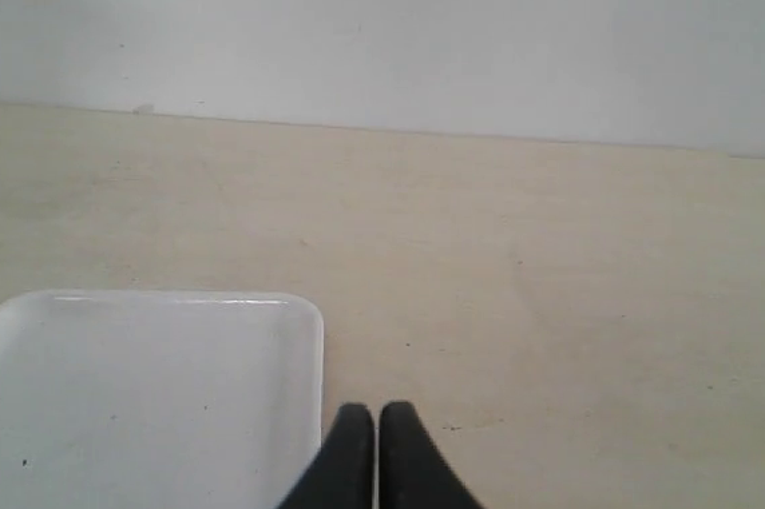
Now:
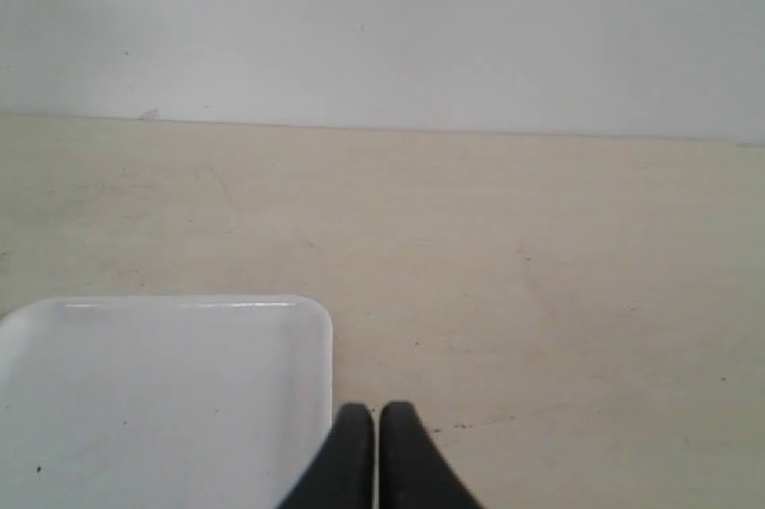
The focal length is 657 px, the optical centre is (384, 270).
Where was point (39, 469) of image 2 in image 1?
[25, 463]
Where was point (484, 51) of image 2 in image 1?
[482, 55]
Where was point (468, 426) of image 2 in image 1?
[458, 429]
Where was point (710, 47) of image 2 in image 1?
[706, 58]
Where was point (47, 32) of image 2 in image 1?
[43, 23]
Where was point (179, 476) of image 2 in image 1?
[167, 472]
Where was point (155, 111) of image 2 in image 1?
[150, 105]
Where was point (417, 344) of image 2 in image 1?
[409, 345]
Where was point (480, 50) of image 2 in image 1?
[478, 53]
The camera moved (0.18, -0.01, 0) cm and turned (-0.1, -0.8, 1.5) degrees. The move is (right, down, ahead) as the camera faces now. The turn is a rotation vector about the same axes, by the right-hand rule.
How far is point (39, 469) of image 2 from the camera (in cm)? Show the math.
Match in image 1: (25, 463)
Lens distortion: small
Corrected for the turn = (25, 463) rotated by (0.1, 0.8, -1.5) degrees = (42, 469)
Shift in x = 42 - 39 = 3 px, too small to triangulate
Depth ≈ 32.4 cm
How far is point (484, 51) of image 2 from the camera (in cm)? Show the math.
Match in image 1: (482, 55)
Lens distortion: small
Corrected for the turn = (482, 55) rotated by (0.1, 0.8, -1.5) degrees = (486, 51)
Shift in x = 486 - 484 = 2 px, too small to triangulate
Depth ≈ 60.6 cm
